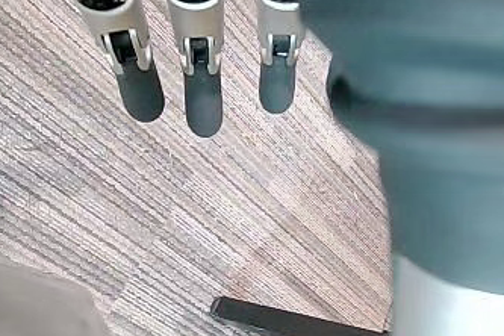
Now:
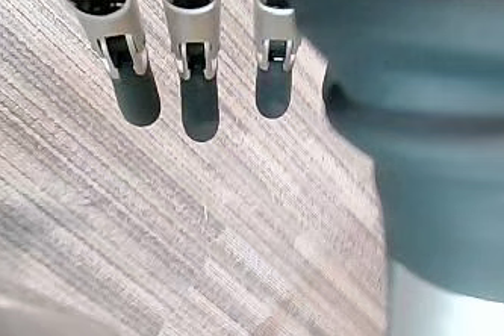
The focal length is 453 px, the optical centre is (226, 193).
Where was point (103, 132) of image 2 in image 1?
[44, 62]
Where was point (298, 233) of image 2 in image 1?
[272, 177]
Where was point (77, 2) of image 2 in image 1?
on the gripper
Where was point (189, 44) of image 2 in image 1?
on the gripper
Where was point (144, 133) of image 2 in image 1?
[94, 65]
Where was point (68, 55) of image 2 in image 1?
out of view
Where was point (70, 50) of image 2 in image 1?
out of view
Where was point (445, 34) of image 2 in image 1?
on the gripper
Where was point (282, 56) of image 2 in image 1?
on the gripper
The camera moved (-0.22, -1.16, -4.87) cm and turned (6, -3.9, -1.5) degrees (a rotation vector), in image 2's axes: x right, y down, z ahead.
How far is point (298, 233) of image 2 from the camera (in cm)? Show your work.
In image 1: (272, 177)
Lens distortion: small
With the camera's turn undone = (272, 177) rotated by (-6, 3.9, 1.5) degrees = (303, 226)
Disparity in y = 226 - 233 = -7 px, too small to triangulate
Depth by eye ≈ 58.0 cm
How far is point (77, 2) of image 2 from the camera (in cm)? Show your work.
In image 1: it moves with the camera, so can't triangulate
Depth by eye ≈ 10.9 cm
